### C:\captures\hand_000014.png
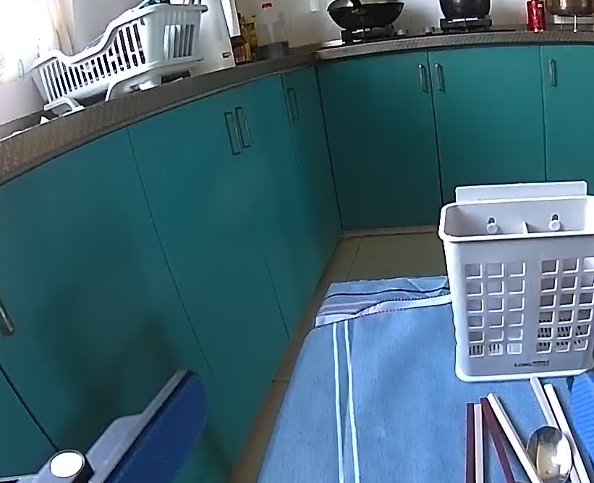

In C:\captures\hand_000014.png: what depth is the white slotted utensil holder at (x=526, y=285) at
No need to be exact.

0.3 m.

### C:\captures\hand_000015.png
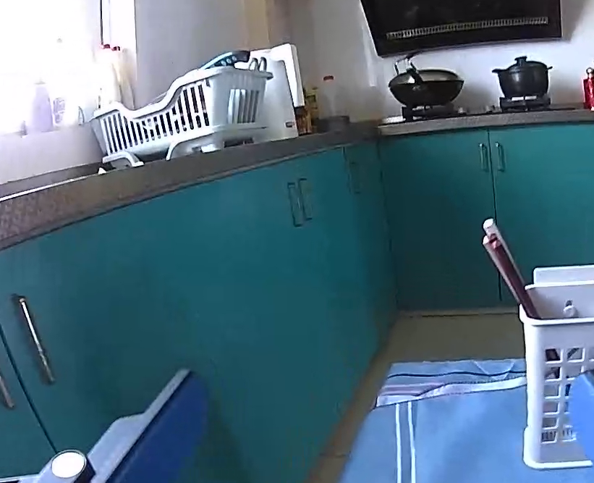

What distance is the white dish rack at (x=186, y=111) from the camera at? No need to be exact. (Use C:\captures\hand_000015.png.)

0.9 m.

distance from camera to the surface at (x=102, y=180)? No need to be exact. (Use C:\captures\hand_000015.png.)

0.5 m.

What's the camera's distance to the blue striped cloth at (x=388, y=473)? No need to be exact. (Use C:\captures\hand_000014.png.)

0.3 m.

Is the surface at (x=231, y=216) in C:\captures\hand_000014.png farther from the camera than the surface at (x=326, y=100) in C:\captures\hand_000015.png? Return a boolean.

False

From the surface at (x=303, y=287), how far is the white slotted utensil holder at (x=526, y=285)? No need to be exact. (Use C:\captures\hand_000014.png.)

1.1 m.

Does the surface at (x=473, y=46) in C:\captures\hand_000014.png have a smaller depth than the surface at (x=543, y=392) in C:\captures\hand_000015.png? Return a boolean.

False

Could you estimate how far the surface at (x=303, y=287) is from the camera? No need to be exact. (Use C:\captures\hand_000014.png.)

1.4 m.

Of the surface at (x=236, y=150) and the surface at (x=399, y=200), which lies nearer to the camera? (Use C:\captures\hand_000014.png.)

The surface at (x=236, y=150).

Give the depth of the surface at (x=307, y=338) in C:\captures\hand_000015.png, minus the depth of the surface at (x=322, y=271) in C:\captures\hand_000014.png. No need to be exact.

-0.5 m.

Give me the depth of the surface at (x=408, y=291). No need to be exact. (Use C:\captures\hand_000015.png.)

1.8 m.

